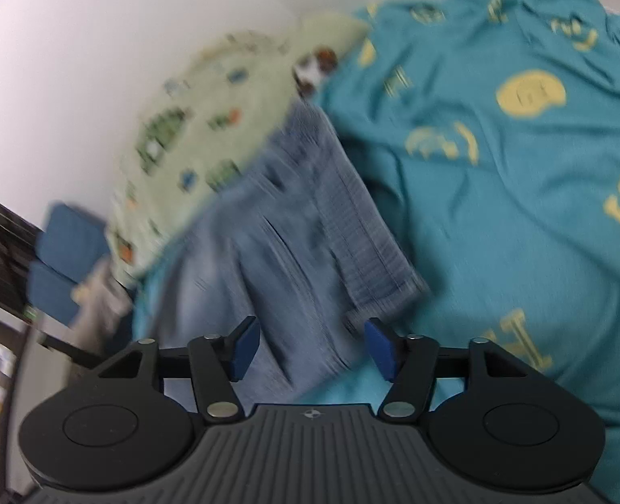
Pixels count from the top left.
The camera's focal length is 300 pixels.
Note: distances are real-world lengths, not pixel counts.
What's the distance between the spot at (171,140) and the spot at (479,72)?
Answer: 64.8 cm
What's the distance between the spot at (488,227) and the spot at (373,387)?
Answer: 12.5 cm
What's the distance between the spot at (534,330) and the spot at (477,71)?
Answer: 24.4 cm
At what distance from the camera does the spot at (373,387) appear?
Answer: 17.3 cm
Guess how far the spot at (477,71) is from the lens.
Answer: 22.1 cm
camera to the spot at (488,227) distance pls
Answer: 16.6 cm
